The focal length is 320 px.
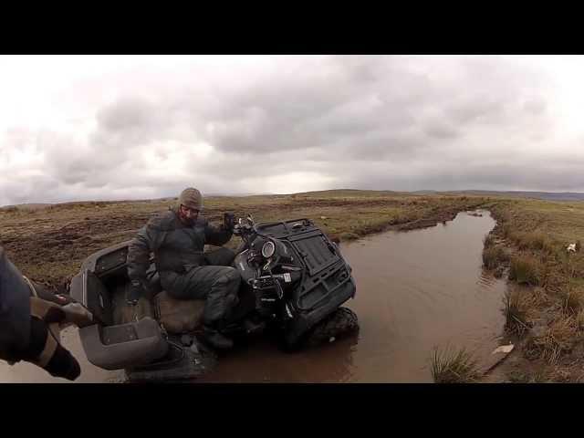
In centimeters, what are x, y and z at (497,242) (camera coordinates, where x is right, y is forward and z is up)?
(810, 1279, -92)

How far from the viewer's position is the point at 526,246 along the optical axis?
10688mm

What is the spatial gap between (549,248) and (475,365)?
755cm

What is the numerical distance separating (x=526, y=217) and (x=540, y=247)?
1142 centimetres

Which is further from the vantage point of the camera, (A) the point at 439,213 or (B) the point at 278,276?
(A) the point at 439,213

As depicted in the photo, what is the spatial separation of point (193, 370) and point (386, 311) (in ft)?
12.5

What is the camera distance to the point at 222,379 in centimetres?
442

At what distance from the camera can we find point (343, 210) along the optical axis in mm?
29812

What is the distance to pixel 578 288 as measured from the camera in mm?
6375

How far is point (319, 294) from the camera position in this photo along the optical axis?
15.1 feet

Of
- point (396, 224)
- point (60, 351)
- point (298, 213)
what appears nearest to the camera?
point (60, 351)

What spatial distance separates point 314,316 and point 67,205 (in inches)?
1651

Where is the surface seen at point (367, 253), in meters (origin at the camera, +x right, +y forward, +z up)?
(2.70, 11.66, -1.23)

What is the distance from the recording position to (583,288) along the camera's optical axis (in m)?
6.48

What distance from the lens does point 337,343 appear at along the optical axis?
5184mm

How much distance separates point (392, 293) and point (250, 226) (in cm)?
405

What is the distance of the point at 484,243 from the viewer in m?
12.6

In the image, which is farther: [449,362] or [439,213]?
[439,213]

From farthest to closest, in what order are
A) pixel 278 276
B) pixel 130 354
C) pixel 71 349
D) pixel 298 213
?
pixel 298 213, pixel 71 349, pixel 278 276, pixel 130 354

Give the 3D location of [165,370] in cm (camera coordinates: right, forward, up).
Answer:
(-159, 409, -191)

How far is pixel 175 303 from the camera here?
15.7ft

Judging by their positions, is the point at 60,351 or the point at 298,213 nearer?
the point at 60,351

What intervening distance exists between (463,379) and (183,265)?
3.93 m
